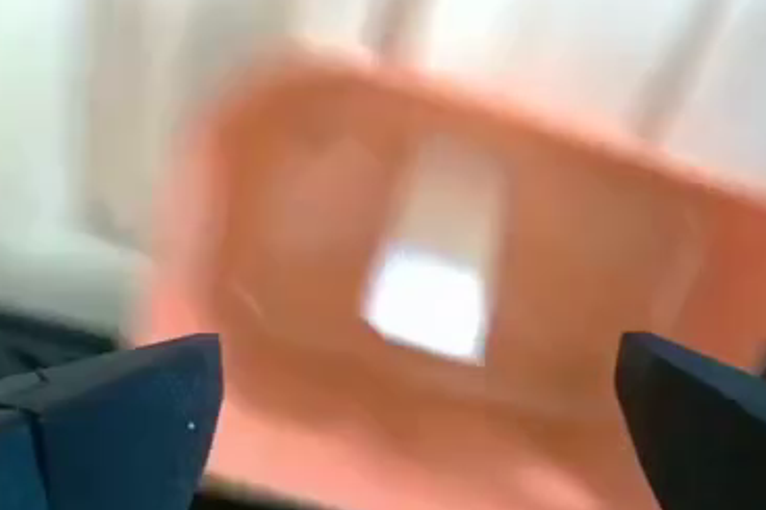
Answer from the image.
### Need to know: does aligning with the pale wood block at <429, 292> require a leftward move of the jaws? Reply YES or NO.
NO

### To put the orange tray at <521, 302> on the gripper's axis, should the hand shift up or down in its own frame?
Down

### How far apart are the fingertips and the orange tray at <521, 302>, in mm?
Approx. 102 mm

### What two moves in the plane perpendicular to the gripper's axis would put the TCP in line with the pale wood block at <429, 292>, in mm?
11 mm to the right, 27 mm down

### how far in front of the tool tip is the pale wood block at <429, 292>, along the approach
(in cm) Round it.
Approx. 9 cm

